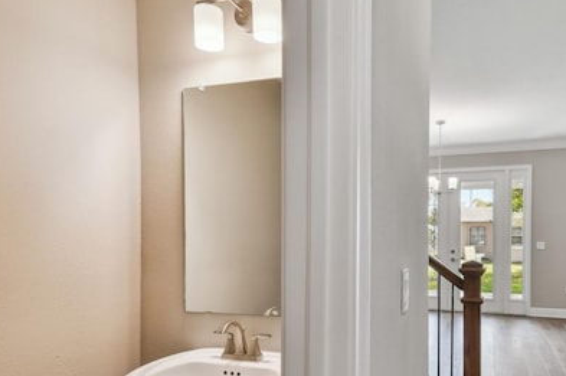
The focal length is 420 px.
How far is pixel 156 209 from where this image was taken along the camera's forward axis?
6.13ft

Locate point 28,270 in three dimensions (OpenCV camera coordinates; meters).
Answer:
(-0.82, 0.28, 1.51)

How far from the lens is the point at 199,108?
1793mm

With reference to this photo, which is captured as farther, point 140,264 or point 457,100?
point 457,100

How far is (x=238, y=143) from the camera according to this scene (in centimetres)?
173

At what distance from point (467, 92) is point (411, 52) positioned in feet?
10.3

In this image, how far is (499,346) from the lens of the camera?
4.11 m

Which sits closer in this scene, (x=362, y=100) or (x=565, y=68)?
(x=362, y=100)

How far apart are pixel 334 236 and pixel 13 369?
4.42 ft

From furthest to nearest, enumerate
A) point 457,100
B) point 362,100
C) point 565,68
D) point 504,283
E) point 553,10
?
point 504,283 → point 457,100 → point 565,68 → point 553,10 → point 362,100

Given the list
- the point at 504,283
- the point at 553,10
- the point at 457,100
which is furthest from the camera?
the point at 504,283

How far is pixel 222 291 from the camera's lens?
66.2 inches

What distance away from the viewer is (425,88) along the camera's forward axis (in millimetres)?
1310

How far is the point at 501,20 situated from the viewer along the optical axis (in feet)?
8.17

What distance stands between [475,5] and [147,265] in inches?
88.3

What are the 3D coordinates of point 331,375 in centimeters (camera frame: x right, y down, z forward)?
(7, 28, 59)

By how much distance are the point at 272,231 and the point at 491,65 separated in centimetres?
257

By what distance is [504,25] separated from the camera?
254cm

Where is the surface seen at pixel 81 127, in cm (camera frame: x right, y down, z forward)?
(-72, -21, 170)

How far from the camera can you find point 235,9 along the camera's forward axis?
172cm

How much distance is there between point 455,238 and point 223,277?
17.3 feet

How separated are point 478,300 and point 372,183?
188 centimetres

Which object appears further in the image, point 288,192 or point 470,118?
point 470,118
